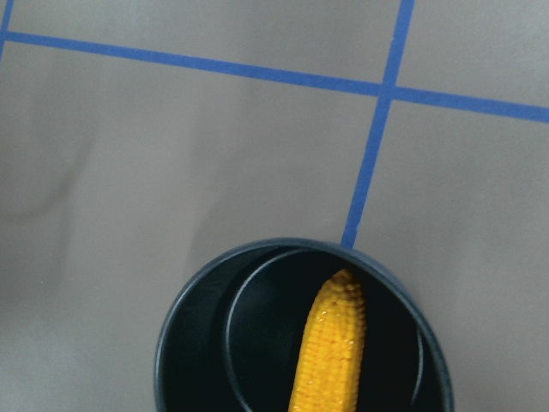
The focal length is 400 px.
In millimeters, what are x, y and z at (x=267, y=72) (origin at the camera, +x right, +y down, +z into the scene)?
(-6, -108, 325)

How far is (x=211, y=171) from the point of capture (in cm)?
33.6

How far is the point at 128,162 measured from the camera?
14.22 inches

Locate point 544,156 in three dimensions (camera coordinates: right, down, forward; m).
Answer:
(0.180, -0.032, 0.264)

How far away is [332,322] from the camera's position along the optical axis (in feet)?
0.895

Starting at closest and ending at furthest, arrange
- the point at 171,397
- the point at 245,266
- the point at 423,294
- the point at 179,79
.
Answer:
1. the point at 171,397
2. the point at 423,294
3. the point at 245,266
4. the point at 179,79

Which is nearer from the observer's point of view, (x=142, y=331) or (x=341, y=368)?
(x=341, y=368)

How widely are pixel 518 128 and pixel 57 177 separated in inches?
15.55

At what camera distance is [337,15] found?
0.309 metres

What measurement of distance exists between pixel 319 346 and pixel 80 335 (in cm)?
23.5

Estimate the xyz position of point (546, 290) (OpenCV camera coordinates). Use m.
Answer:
(0.180, 0.057, 0.260)

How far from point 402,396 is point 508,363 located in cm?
7.4

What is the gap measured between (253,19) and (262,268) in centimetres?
20.6

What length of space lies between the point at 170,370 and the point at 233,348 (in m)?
0.071

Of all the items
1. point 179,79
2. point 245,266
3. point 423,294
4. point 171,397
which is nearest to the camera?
point 171,397

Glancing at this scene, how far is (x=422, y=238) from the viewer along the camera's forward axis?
0.284m

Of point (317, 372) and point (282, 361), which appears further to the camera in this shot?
point (282, 361)

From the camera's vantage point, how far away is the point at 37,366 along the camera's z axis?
0.383 meters

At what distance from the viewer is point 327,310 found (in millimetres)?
276

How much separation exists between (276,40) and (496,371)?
0.293 meters

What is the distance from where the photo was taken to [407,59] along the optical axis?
0.292 meters

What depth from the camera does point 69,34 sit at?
38.7 cm

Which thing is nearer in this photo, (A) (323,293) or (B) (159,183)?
(A) (323,293)
